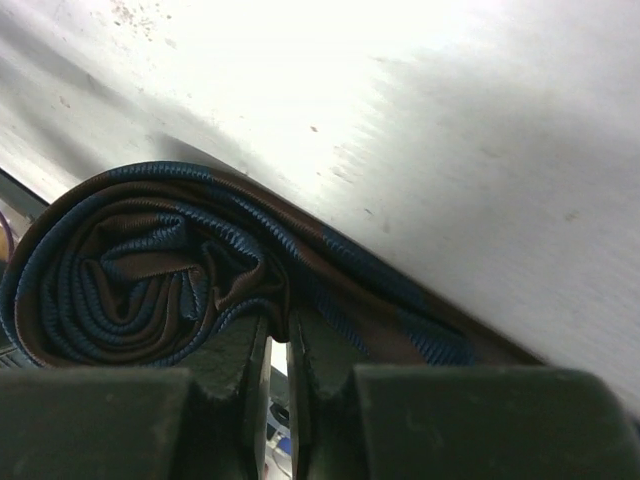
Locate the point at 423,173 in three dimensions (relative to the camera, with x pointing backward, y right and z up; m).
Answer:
(-0.075, 0.017, 0.011)

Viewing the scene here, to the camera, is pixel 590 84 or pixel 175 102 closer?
pixel 590 84

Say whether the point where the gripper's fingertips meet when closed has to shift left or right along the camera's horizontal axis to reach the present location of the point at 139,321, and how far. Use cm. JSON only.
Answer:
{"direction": "left", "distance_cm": 4.3}

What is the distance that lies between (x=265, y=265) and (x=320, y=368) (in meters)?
0.050

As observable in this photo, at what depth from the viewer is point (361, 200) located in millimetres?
91

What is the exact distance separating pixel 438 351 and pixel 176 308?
0.079 metres

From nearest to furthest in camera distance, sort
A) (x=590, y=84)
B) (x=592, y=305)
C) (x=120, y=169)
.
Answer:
(x=590, y=84), (x=592, y=305), (x=120, y=169)

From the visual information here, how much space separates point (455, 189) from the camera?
7.4 centimetres

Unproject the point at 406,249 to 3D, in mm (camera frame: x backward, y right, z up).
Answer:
(-96, 19, -2)

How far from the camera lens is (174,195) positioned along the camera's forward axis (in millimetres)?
123

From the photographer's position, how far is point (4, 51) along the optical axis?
0.137 metres

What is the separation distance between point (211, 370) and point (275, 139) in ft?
0.157

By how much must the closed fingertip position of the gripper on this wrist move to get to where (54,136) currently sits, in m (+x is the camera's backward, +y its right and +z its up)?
(-0.031, -0.101, 0.063)

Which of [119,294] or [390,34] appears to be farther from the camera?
[119,294]

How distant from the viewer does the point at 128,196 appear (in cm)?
12.5

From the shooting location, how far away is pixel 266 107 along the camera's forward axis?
0.084m

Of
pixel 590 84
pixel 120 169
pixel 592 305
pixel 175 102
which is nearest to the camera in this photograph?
pixel 590 84

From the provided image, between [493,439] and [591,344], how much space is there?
2.64 inches

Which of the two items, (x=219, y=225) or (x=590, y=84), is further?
(x=219, y=225)

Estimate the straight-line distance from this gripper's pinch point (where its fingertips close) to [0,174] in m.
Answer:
0.362

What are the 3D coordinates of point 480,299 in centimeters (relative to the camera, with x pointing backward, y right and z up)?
(-9.5, 3.4, -1.3)

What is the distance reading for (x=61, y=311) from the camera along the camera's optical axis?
12.7 centimetres

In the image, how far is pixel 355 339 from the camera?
0.375 feet

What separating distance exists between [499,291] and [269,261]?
61 mm

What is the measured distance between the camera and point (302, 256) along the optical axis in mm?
112

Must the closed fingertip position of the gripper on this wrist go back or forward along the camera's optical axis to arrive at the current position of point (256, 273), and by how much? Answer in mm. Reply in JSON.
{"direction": "back", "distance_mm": 27}

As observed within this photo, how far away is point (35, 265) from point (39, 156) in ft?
0.453
